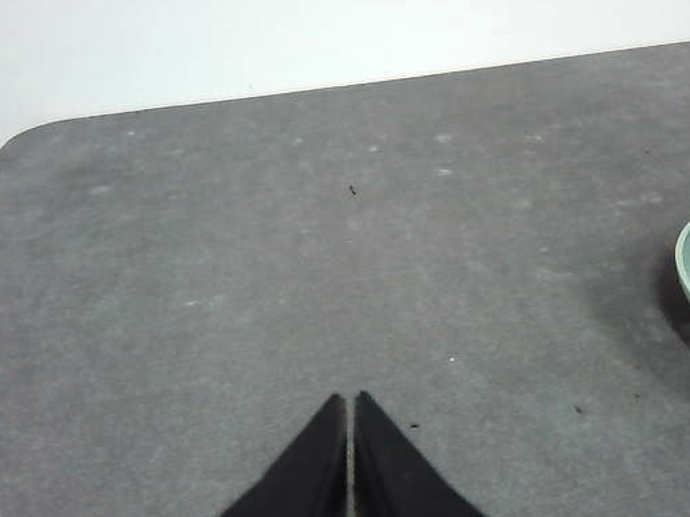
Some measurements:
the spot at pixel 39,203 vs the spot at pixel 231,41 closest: The spot at pixel 39,203.
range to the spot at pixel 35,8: 62.7 cm.
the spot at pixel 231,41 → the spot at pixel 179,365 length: 45.2 cm.
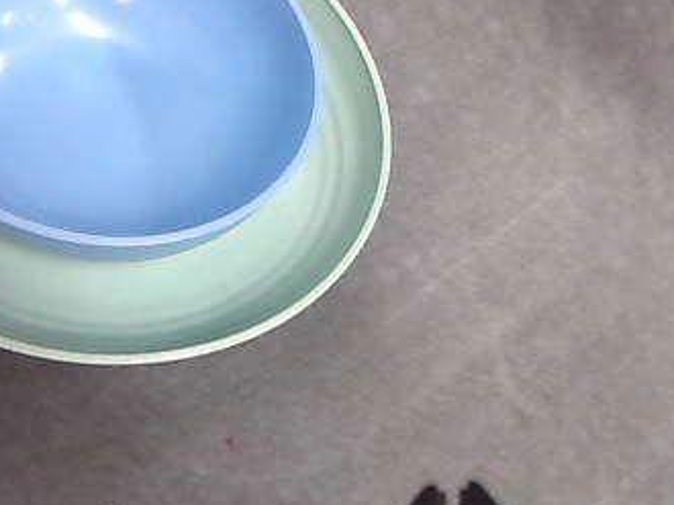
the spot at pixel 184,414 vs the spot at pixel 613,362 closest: The spot at pixel 184,414.
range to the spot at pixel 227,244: 33.8 cm.
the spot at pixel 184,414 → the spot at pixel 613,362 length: 17.8 cm.
